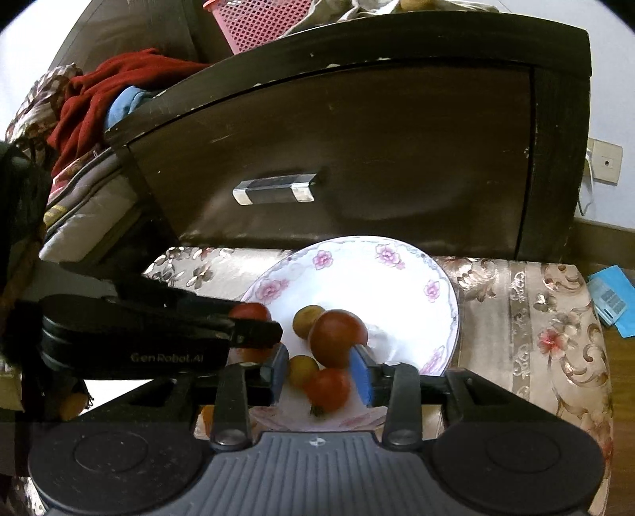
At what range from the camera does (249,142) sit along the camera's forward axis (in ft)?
0.832

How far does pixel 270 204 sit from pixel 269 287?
0.305 feet

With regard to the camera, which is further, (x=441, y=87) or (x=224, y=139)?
(x=224, y=139)

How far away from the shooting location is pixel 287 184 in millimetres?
254

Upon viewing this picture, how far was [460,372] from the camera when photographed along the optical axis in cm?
8.2

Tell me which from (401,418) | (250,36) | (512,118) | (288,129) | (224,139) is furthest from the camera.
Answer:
(250,36)

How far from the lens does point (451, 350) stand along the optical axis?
0.528 feet

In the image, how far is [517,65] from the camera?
118mm

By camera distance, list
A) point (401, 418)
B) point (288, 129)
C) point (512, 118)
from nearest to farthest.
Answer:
point (401, 418), point (512, 118), point (288, 129)

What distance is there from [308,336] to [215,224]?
222mm

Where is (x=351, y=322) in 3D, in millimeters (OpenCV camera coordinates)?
(21, 28, 196)

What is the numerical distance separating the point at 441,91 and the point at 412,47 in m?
0.038

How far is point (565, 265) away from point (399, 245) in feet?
0.541

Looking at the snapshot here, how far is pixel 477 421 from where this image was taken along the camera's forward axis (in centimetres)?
5.7

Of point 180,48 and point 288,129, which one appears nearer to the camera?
point 288,129

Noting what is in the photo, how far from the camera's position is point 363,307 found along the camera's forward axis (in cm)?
24.7

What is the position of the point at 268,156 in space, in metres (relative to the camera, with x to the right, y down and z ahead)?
(-0.048, -0.117, 0.258)

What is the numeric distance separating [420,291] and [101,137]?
1.720 ft

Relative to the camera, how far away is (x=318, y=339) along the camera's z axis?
0.198 m

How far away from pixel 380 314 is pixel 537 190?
6.56 inches

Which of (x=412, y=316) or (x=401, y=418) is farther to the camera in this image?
(x=412, y=316)

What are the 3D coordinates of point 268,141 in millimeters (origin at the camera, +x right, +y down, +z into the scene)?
(-47, -127, 246)

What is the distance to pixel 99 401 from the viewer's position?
0.822 feet
